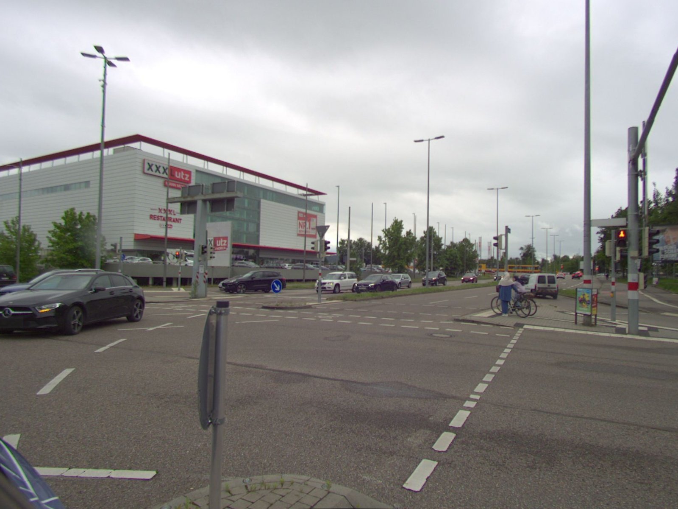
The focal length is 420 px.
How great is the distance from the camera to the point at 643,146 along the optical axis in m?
11.5

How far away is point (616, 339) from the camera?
453 inches

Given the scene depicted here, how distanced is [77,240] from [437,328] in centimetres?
4264

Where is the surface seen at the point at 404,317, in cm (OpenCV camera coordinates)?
(253, 234, 1612)

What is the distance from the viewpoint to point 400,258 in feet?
234

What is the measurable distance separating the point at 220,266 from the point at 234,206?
698 inches

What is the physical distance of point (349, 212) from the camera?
56.2 metres

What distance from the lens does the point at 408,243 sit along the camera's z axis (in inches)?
2835

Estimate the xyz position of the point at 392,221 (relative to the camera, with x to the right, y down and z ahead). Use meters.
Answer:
(9.33, -5.57, 72.73)

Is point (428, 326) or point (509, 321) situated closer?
point (428, 326)

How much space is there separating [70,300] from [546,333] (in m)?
12.7

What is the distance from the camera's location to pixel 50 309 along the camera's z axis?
9906mm

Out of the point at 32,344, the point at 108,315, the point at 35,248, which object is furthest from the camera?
the point at 35,248

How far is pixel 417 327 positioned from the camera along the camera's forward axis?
12.9 metres

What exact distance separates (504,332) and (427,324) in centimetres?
248

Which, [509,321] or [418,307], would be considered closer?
[509,321]

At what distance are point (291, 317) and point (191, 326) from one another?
3.86 metres

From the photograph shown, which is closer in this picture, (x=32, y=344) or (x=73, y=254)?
(x=32, y=344)

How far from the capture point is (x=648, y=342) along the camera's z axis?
11.5 meters

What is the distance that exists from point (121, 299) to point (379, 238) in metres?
61.4

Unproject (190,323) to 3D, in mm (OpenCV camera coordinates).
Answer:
(-4396, 1978, 12676)

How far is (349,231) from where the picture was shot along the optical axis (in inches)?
2209

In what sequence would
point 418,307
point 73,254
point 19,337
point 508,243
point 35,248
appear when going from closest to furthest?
1. point 19,337
2. point 508,243
3. point 418,307
4. point 73,254
5. point 35,248
